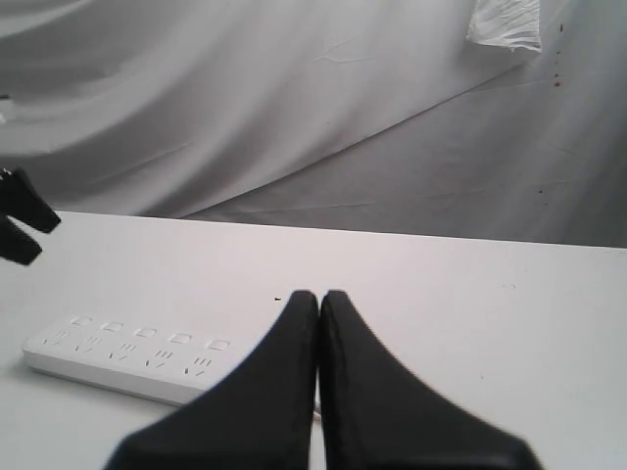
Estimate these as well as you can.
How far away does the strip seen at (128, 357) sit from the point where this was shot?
0.449 m or so.
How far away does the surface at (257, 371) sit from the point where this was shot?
0.078 m or so.
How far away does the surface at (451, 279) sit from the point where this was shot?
0.599 m or so.
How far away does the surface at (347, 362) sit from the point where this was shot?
0.081 m or so.
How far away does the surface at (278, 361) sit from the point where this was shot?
0.081 m or so.
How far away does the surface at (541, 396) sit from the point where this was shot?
0.413 m or so.
